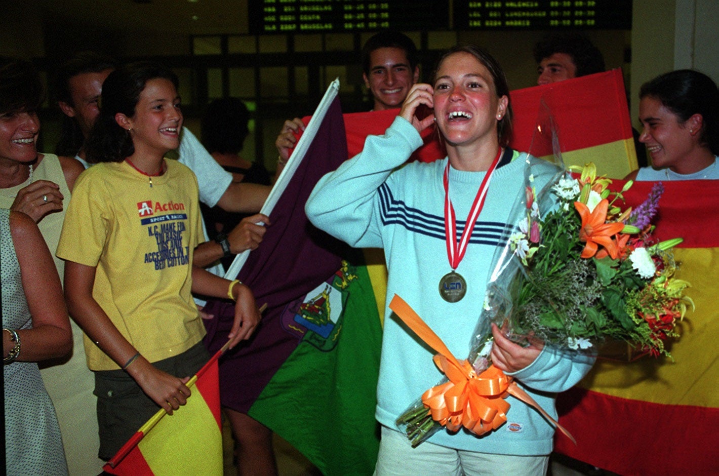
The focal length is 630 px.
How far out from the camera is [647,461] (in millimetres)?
2389

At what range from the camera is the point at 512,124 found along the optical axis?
2.00 meters

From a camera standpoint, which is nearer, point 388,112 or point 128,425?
point 128,425

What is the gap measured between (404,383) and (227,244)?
3.18 feet

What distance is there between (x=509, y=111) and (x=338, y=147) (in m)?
0.83

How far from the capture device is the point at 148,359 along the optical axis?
79.3 inches

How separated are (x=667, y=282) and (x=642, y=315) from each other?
0.11 m

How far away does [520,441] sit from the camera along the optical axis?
1.67m

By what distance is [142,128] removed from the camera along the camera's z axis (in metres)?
2.11

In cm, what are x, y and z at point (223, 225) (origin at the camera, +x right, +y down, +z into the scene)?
(-77, -7, 356)

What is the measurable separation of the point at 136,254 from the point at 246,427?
0.96m

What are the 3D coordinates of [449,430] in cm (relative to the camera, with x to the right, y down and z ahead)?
(25, 53, 172)

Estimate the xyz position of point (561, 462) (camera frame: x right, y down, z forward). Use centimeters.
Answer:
(108, 120, 338)

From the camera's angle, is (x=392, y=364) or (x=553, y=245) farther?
(x=392, y=364)

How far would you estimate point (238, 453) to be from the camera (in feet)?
8.49

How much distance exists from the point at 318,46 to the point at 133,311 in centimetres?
776

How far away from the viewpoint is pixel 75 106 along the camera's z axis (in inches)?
101

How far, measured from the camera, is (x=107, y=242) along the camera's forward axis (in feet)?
6.45

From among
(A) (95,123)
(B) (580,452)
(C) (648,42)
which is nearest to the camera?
(A) (95,123)

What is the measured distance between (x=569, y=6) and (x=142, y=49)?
6.57m

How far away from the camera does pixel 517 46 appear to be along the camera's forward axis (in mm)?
7895

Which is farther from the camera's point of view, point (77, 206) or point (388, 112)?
point (388, 112)

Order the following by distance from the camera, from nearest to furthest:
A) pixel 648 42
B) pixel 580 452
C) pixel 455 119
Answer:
pixel 455 119
pixel 580 452
pixel 648 42
